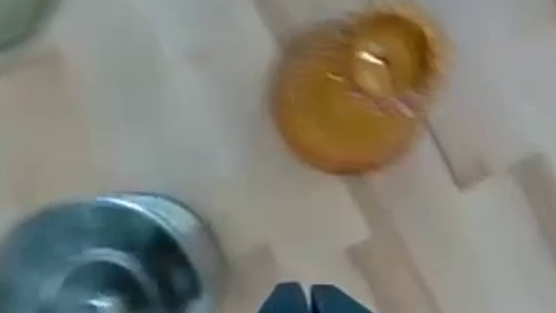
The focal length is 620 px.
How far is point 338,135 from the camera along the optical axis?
26.3 cm

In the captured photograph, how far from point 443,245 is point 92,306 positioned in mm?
164

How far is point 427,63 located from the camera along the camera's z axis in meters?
0.20

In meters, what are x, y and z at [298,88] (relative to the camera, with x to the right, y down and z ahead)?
(0.008, -0.028, 0.261)

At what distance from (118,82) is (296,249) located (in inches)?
4.36

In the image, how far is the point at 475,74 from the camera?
287mm

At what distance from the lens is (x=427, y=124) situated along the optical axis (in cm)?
28.5

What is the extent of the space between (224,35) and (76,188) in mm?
97

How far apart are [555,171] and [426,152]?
6.0 cm

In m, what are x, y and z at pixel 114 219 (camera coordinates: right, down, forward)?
(-0.051, 0.020, 0.191)

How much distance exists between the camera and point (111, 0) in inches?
11.14

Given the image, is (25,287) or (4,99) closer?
(25,287)

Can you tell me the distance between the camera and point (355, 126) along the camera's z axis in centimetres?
25.6

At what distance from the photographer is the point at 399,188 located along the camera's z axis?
28.3 cm

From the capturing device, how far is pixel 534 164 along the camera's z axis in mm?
285

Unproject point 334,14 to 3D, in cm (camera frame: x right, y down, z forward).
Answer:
(2.5, -6.4, 28.6)

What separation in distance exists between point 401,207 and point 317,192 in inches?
1.53

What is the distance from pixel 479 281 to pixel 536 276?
1.05 inches

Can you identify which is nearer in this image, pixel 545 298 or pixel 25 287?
pixel 25 287

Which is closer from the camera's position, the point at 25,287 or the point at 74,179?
the point at 25,287

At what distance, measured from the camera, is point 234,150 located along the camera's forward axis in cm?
28.1
